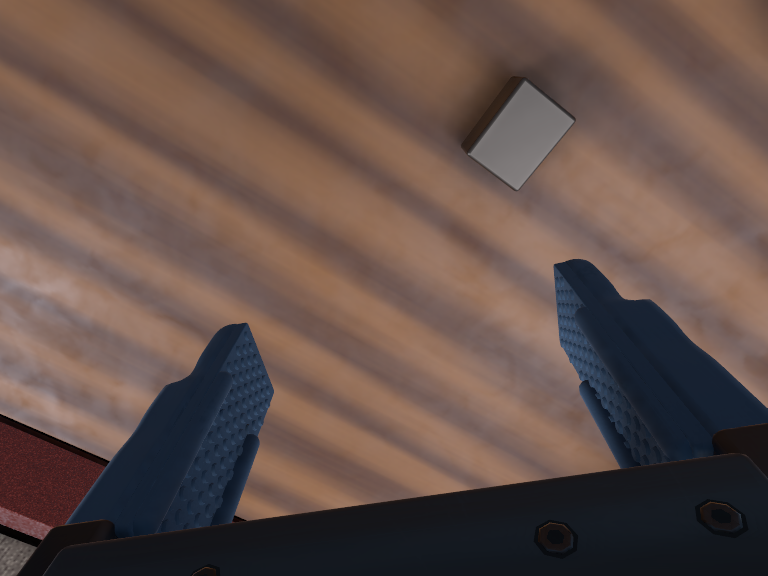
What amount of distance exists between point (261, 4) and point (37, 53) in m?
0.124

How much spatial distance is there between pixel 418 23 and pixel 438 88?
0.108 ft

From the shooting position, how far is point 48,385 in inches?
13.68

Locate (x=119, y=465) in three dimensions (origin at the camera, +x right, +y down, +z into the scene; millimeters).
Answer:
(-55, 37, 100)

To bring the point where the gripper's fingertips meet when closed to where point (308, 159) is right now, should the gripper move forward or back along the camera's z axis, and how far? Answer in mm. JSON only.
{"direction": "forward", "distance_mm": 123}

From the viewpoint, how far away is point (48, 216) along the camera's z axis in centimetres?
29.4

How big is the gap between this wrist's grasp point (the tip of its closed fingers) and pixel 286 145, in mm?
165

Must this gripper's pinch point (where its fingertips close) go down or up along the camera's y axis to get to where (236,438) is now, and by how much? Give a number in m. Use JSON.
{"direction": "down", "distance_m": 0.026}

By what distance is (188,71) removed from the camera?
258 millimetres

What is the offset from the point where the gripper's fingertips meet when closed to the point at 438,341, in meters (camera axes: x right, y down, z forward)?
(0.030, 0.022, 0.172)

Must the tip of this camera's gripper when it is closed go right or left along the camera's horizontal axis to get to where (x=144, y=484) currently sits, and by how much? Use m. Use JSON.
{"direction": "left", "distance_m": 0.053}

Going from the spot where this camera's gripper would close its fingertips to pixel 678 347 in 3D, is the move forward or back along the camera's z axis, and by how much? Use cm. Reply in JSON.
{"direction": "back", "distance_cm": 5.8}

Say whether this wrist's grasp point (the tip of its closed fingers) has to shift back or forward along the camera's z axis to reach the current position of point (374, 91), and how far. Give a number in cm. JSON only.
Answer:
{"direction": "forward", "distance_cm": 10.7}

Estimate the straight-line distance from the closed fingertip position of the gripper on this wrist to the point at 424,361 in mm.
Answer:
183

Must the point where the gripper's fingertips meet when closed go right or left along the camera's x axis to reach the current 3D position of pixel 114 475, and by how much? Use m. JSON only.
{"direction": "left", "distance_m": 0.061}

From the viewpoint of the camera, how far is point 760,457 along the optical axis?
0.068 meters

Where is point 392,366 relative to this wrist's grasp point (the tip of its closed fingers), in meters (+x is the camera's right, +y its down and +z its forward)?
(0.000, 0.040, 0.181)

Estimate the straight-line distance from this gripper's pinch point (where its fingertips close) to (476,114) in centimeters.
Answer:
16.2

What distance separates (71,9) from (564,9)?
0.251 m

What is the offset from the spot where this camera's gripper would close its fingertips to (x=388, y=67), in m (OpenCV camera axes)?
(-0.004, -0.130, 0.102)
